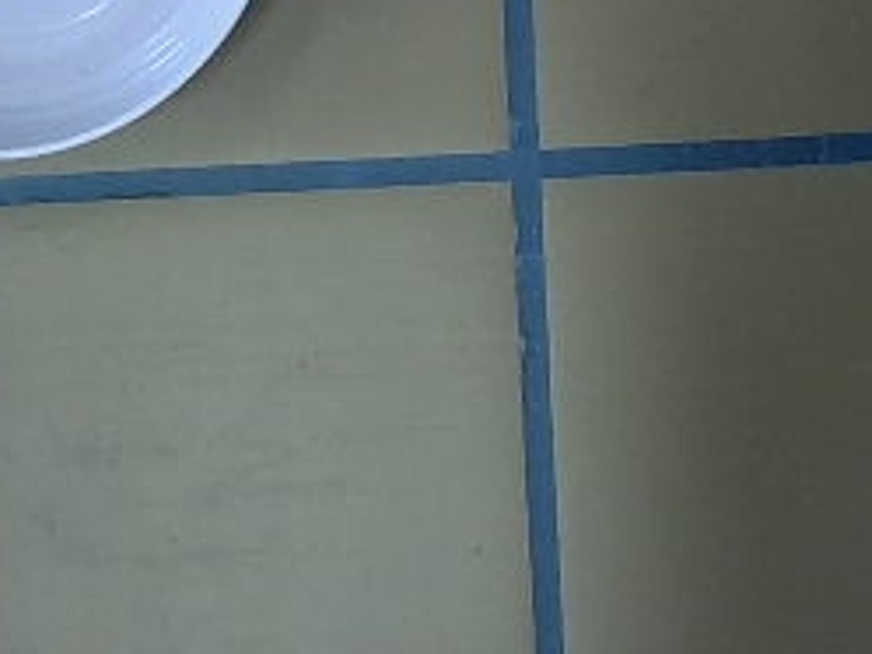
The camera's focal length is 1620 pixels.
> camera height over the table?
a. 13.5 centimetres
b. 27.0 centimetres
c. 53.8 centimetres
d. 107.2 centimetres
c
